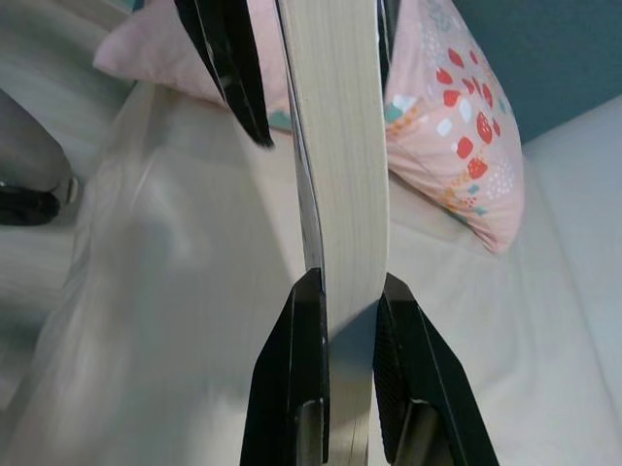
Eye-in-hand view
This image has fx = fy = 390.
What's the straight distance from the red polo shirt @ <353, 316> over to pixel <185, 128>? Not visible.
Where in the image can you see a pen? Not in frame.
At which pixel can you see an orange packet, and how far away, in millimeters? No orange packet visible.
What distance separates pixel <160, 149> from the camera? Approximately 344mm.
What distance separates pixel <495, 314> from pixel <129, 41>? Approximately 545mm.
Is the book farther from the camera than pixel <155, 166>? No.
